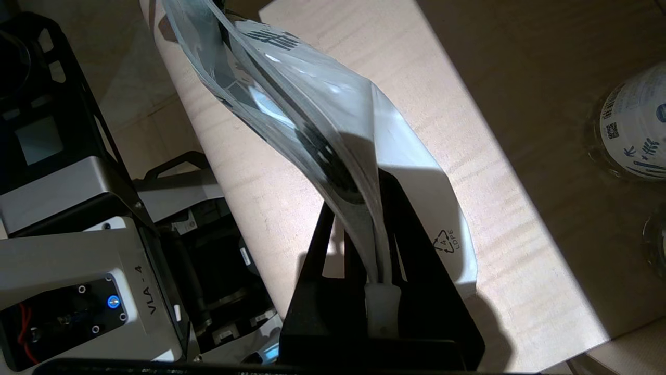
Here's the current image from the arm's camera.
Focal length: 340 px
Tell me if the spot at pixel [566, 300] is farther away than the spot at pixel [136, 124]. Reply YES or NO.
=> NO.
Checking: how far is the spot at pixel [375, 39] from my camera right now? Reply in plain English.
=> About 26.0 centimetres.
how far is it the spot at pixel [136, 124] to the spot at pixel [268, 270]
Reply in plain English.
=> 106.9 centimetres
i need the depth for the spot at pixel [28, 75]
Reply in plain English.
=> The depth is 42.7 centimetres.
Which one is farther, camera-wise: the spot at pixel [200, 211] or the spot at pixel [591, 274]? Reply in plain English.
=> I think the spot at pixel [200, 211].
